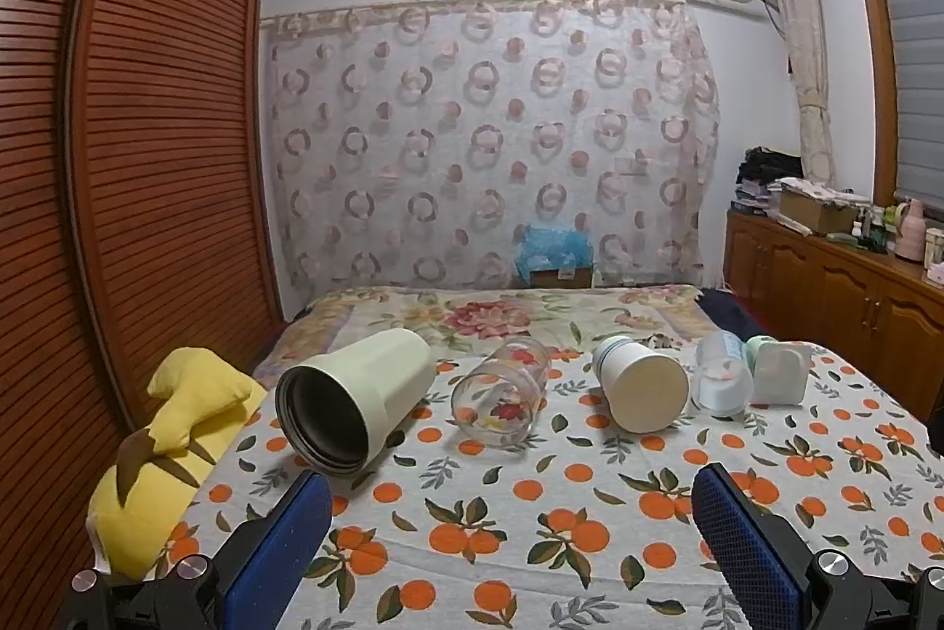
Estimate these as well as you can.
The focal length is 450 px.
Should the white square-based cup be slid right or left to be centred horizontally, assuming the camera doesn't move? left
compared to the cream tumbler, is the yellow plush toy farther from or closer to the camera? farther
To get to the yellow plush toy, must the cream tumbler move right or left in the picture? left
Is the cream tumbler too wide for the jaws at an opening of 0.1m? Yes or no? no
